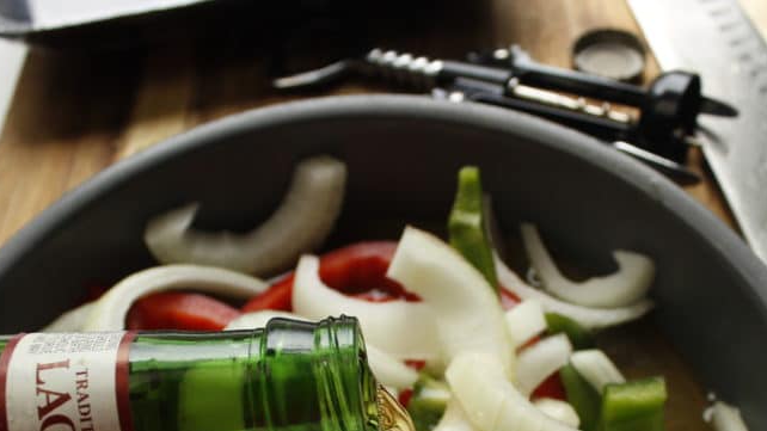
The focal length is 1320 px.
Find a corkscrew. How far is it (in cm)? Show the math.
Position in the image: (548, 97)
Edges: (276, 79), (731, 115)
Span in the image = √((731 − 276)² + (115 − 79)²) = 456 px
Actual span ≈ 14.8 cm
Distance from the camera = focal length × actual span / span in the image = 1320 × 14.8 / 456 = 42.8 cm
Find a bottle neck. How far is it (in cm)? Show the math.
Position in the image: (251, 399)
Edges: (132, 411), (373, 385)
Span in the image = √((373 − 132)² + (411 − 385)²) = 242 px
Actual span ≈ 5.1 cm
Distance from the camera = focal length × actual span / span in the image = 1320 × 5.1 / 242 = 27.8 cm
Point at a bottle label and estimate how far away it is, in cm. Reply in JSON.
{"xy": [67, 419], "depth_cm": 25.9}
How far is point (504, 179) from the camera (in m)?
0.400
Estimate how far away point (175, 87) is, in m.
0.461
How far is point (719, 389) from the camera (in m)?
0.378
